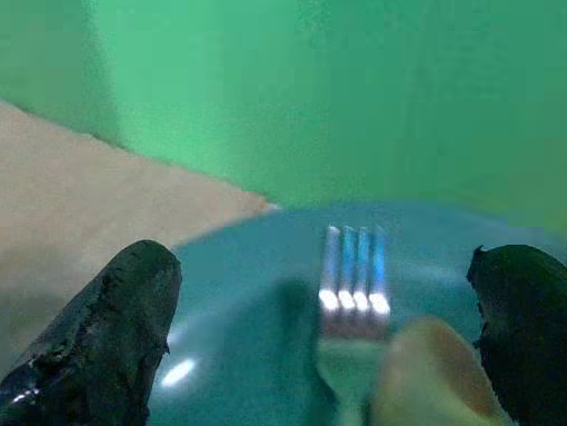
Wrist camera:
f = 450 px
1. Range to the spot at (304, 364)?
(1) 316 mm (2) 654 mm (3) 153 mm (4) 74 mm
3
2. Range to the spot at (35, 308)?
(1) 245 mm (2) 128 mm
1
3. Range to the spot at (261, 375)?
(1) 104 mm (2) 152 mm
2
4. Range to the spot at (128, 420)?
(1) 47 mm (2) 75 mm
2
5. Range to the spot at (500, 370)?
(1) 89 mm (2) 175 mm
1
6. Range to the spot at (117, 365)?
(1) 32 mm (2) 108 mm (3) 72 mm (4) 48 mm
3
